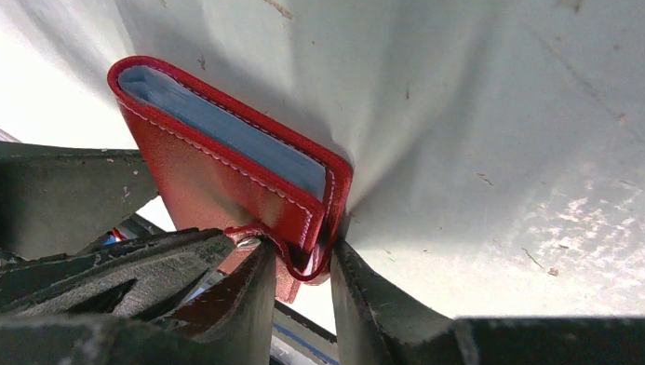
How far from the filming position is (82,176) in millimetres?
150

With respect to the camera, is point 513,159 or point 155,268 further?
point 155,268

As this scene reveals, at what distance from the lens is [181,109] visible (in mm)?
113

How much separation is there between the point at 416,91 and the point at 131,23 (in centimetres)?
8.4

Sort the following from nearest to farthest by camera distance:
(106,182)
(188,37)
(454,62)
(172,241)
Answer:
(454,62), (188,37), (172,241), (106,182)

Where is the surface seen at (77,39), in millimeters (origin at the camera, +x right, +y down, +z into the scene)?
(-87, -51, 139)

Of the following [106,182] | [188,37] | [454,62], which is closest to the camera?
[454,62]

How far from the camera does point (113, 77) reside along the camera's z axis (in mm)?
110

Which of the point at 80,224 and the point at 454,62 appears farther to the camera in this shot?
the point at 80,224

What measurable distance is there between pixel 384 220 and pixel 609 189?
0.058 meters

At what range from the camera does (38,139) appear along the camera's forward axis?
0.343 meters

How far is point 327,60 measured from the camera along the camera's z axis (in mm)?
81

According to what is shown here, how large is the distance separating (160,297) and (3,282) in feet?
0.146

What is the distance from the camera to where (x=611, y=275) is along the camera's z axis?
0.271ft

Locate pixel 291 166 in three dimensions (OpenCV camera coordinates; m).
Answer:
(-0.008, -0.004, 0.107)

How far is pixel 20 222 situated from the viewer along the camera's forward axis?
14.6 cm

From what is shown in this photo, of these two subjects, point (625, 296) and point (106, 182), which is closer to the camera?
point (625, 296)

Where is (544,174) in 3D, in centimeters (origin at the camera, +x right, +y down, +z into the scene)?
(3.9, -0.1, 7.3)

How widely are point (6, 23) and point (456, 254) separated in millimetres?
201

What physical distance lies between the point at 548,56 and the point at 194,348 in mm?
60

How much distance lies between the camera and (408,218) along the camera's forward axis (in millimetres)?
108

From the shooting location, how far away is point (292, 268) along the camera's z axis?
136 millimetres
